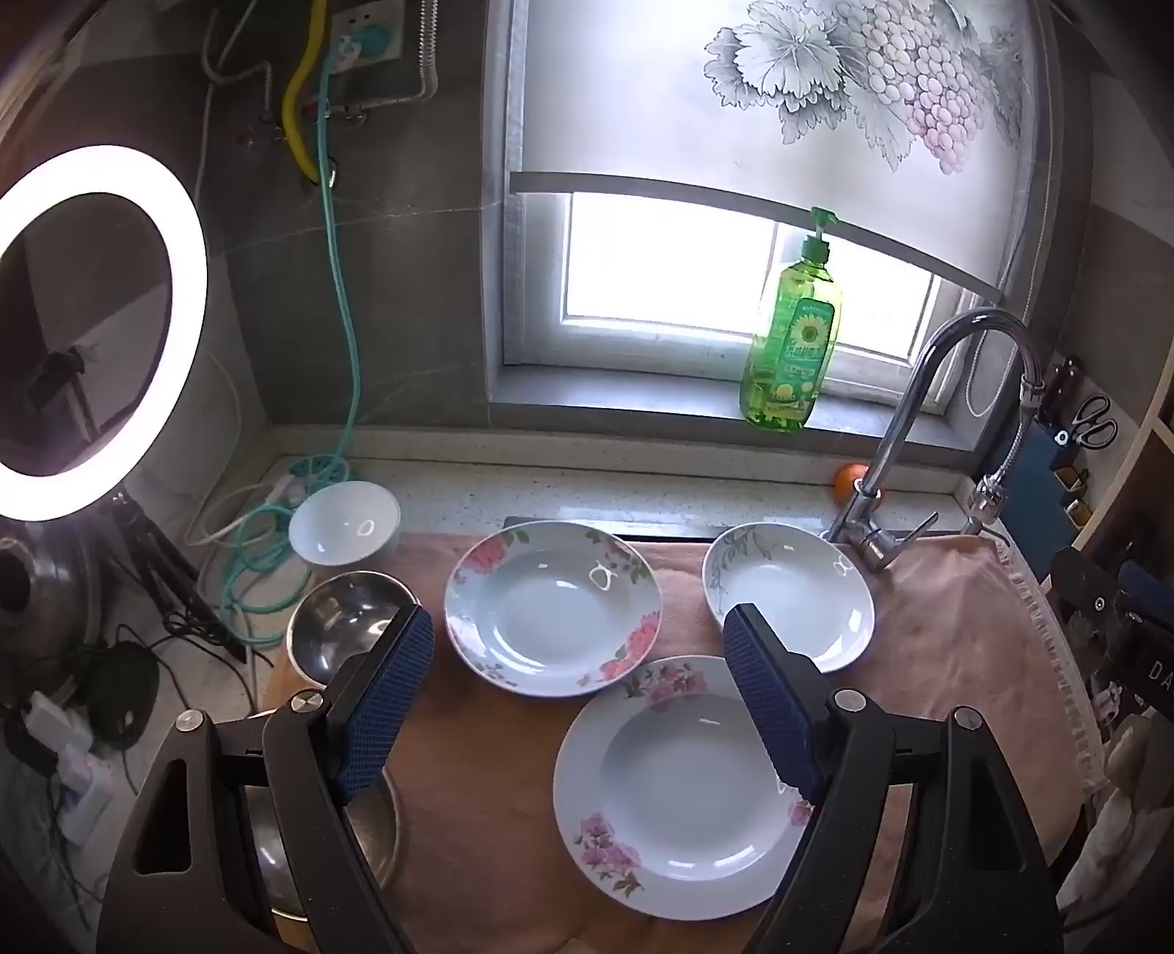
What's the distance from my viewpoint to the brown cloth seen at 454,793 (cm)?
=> 25.5cm.
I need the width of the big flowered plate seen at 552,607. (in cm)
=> 17.5cm.
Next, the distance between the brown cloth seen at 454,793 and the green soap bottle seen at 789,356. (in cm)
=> 53.5cm.
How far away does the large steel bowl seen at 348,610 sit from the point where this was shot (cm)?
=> 32.7cm.
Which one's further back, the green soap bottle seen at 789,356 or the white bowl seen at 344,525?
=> The green soap bottle.
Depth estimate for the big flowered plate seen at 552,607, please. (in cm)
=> 38.4cm.
